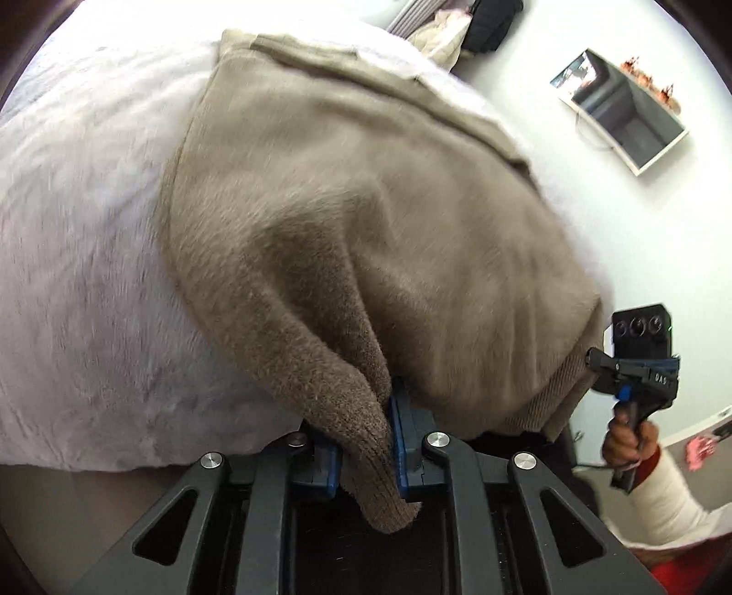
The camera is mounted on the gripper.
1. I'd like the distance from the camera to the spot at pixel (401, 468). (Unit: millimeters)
Somewhere near 70 mm.
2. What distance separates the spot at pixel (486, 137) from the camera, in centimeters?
About 29.9 cm from the camera.
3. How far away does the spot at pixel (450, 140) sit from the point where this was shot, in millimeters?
The depth is 227 mm.
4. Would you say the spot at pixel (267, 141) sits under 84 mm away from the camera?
No.
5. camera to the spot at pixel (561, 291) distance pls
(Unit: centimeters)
Around 18.8 cm.
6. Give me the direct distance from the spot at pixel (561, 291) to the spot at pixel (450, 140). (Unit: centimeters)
Around 17.0 cm.
